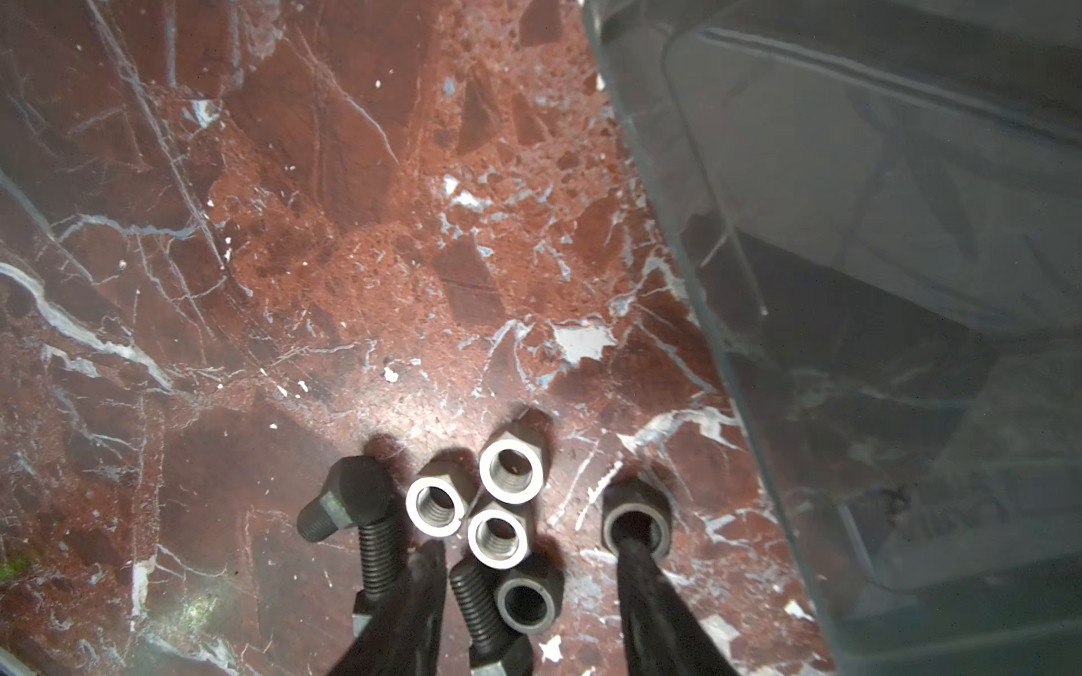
**Give me the width of the black nut seen at (x=531, y=587), please. Report lengths in millimeters.**
27

**Please report the distance between the lens and the black screw seen at (x=471, y=578). Report lengths in millimeters.**
148

